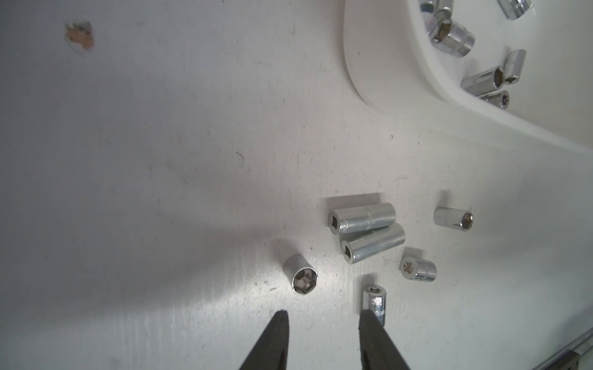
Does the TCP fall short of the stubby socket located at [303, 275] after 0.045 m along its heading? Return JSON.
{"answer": false}
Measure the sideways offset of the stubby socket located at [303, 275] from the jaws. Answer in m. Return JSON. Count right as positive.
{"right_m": -0.004}
